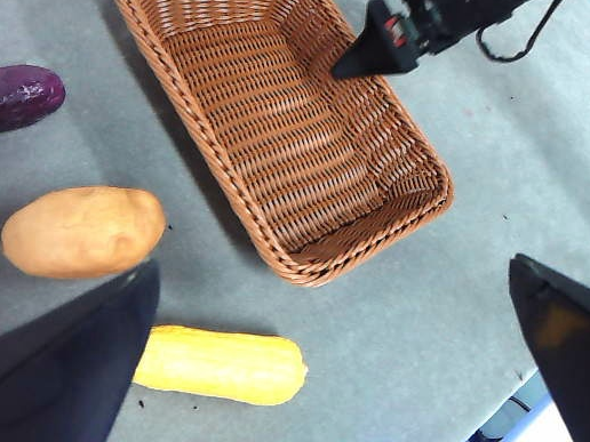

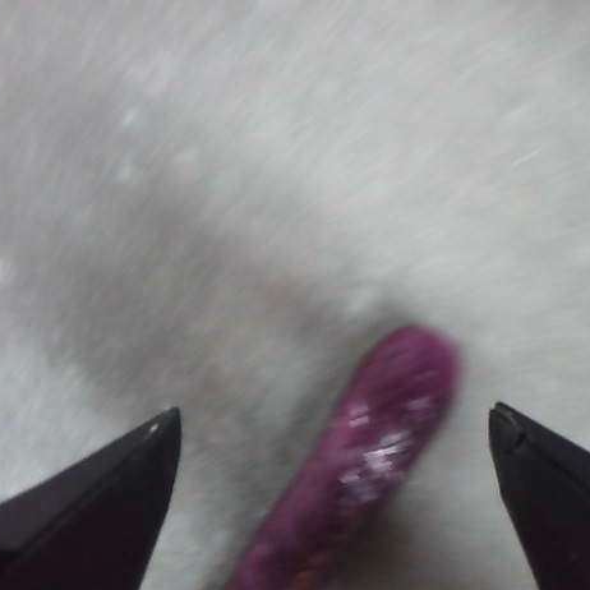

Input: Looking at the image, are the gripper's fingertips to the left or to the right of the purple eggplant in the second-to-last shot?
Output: right
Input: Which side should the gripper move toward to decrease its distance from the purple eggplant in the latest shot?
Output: right
